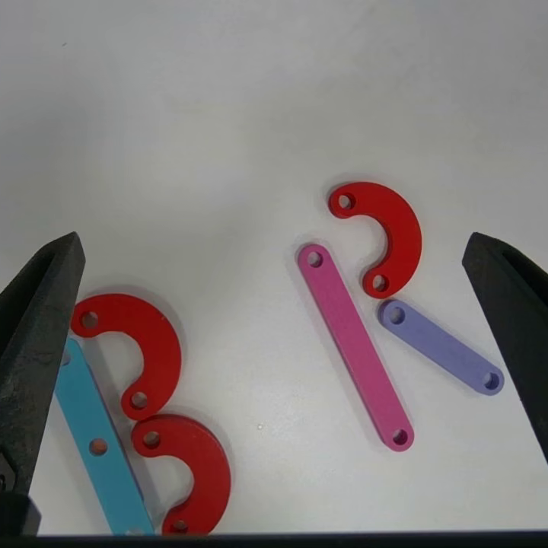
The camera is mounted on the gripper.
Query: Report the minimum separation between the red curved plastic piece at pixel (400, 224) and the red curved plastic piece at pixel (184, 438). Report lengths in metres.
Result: 0.12
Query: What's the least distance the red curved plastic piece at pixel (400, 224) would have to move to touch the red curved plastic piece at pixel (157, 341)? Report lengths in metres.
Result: 0.11
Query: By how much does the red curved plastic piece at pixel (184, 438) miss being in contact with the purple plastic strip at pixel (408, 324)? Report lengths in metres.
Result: 0.11
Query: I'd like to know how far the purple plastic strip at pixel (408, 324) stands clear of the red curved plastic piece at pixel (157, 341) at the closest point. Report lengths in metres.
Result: 0.11
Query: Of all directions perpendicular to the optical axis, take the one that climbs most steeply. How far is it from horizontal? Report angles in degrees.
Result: 11
